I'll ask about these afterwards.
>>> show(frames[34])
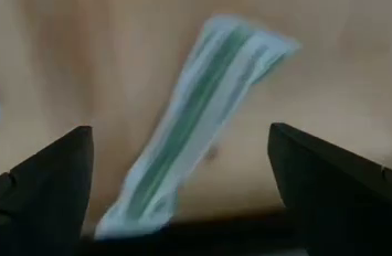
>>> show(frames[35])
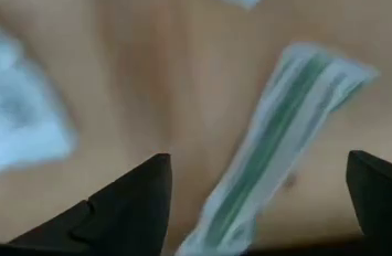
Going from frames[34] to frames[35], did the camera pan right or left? left
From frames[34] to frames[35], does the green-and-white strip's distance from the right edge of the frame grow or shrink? shrink
